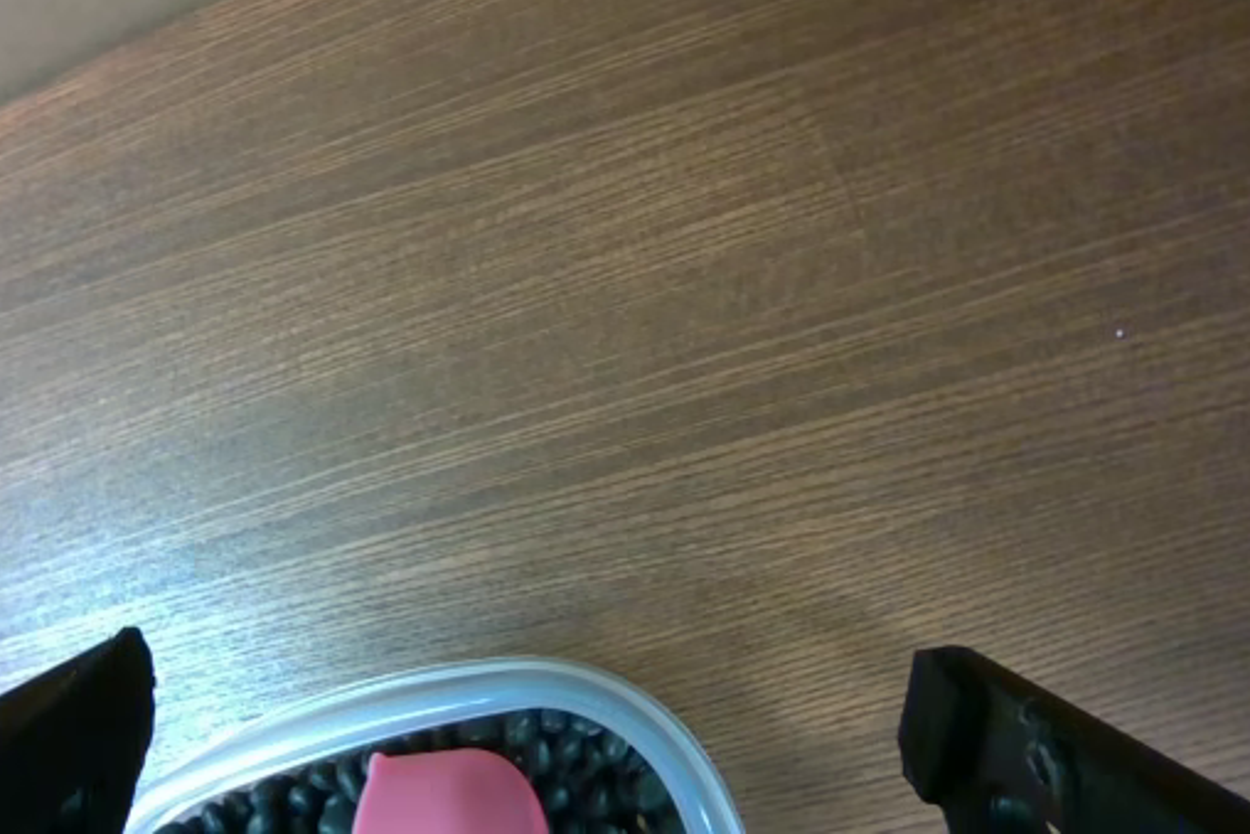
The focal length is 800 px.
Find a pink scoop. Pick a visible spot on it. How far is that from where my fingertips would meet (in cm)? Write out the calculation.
Where the fingertips would meet: pixel (539, 682), depth ≈ 9.5 cm
Pink scoop: pixel (446, 793), depth ≈ 18.4 cm
Ahead = object depth − fingertip depth = 18.4 − 9.5 = 8.9 cm
Right of the fingertips ≈ -2.2 cm
Down from the fingertips ≈ 5.9 cm
Total distance = √(ahead² + right² + down²) = √(8.9² + (-2.2)² + 5.9²) = 10.9 cm
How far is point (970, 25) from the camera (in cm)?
25.9
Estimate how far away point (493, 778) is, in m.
0.19
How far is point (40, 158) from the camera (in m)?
0.34
